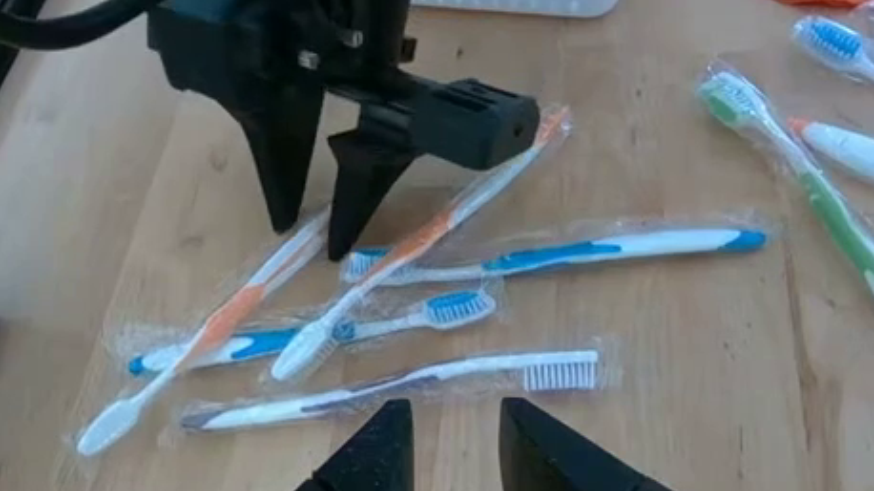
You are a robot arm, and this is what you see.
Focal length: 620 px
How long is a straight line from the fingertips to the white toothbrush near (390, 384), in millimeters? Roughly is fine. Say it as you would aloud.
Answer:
One hundred sixty-five millimetres
